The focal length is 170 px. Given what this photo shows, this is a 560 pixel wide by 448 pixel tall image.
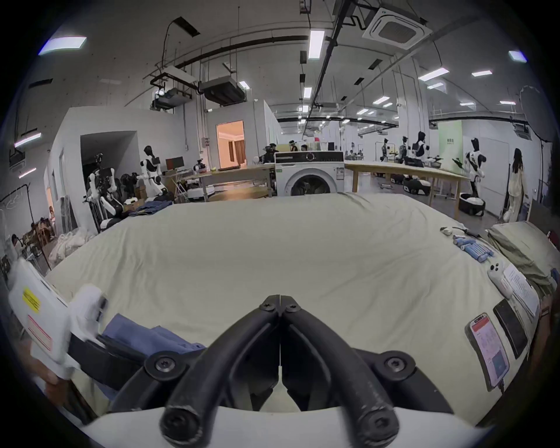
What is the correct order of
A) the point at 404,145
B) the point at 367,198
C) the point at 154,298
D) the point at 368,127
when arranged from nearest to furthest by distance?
the point at 154,298 < the point at 367,198 < the point at 404,145 < the point at 368,127

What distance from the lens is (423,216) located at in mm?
556

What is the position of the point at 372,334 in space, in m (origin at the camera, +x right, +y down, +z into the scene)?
(0.139, 0.166, 0.187)

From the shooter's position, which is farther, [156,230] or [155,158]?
[155,158]

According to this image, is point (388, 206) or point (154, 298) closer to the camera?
point (154, 298)

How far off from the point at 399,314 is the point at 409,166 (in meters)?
1.826

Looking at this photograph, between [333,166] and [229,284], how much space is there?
125.5 centimetres

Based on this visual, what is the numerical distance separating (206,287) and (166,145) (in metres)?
6.103

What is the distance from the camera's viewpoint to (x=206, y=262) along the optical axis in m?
0.398

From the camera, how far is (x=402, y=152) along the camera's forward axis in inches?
154.12

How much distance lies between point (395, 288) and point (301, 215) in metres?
0.459

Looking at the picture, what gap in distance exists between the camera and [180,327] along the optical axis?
0.214 metres

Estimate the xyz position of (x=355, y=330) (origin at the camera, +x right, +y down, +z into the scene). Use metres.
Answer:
(0.116, 0.161, 0.202)

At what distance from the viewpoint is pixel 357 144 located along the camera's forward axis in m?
6.476

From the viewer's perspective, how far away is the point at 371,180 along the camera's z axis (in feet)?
15.778

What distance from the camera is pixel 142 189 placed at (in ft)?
11.830

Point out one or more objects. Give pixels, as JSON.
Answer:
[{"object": "shirt", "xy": [146, 333]}, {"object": "white controller", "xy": [497, 273]}]

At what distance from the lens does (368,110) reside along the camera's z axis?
600.2cm
